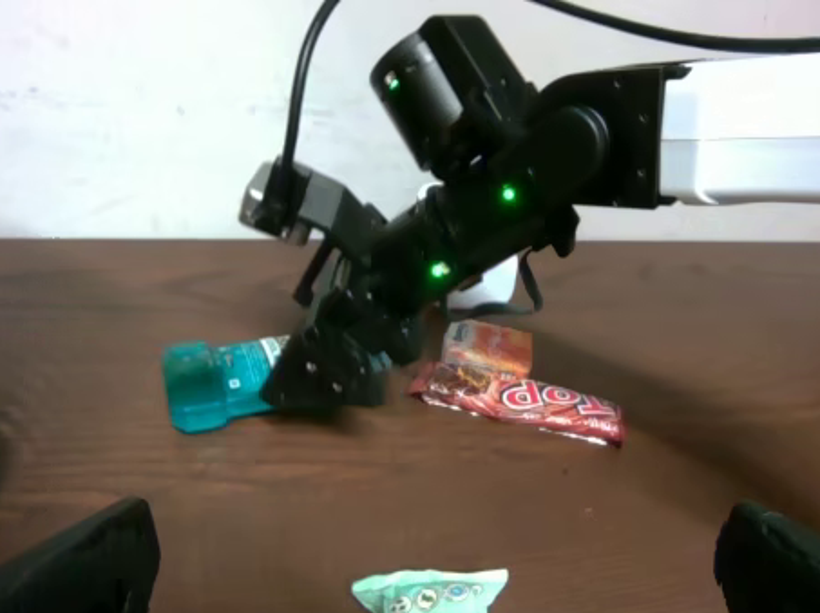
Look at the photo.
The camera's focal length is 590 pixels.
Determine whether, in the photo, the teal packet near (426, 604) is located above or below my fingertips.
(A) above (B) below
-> B
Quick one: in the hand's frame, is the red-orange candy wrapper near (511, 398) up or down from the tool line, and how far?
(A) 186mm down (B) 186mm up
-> A
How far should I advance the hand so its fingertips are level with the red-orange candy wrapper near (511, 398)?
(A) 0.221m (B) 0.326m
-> B
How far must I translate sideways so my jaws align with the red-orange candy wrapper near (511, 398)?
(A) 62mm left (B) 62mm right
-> B
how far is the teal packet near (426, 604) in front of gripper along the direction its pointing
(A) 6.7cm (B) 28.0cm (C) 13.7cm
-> C
